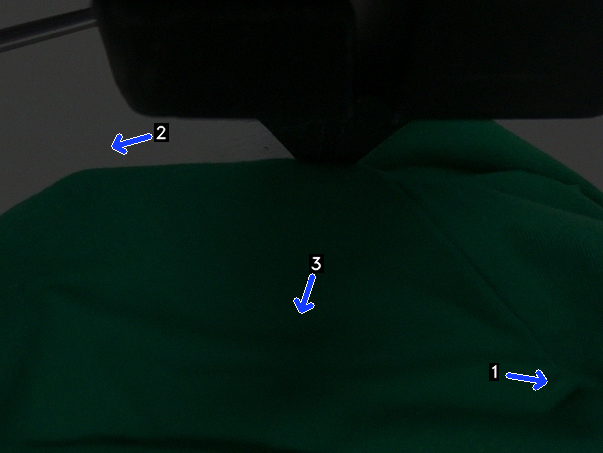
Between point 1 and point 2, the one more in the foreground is point 1.
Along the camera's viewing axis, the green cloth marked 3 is 0.12 m out.
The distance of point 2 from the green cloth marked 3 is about 0.12 m.
